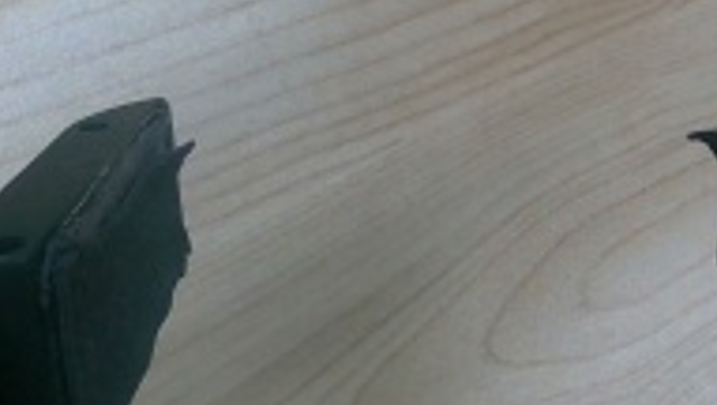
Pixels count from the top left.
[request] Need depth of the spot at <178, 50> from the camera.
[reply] approximately 16.5 cm
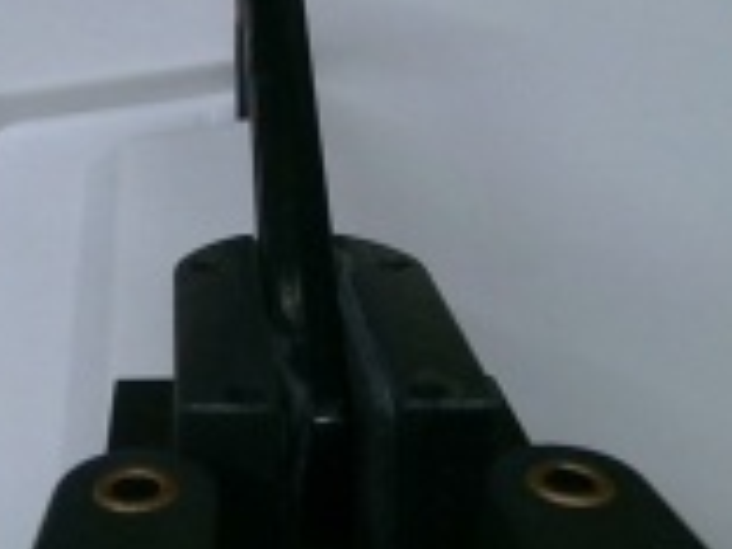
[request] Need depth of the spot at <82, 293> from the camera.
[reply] approximately 17.5 cm
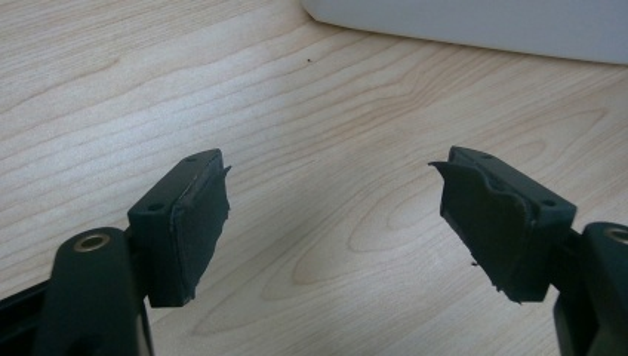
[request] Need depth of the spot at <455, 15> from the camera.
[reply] approximately 17.7 cm
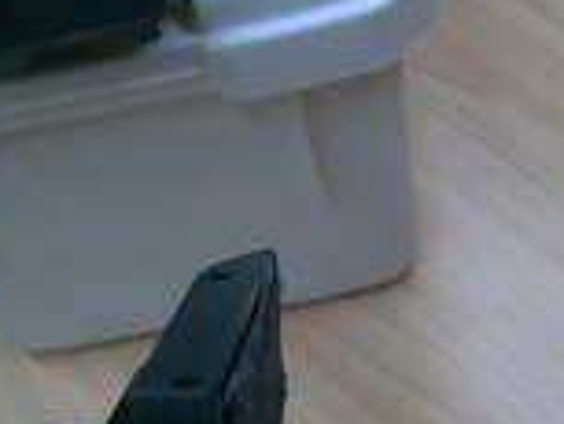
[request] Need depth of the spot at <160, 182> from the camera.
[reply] approximately 23.0 cm
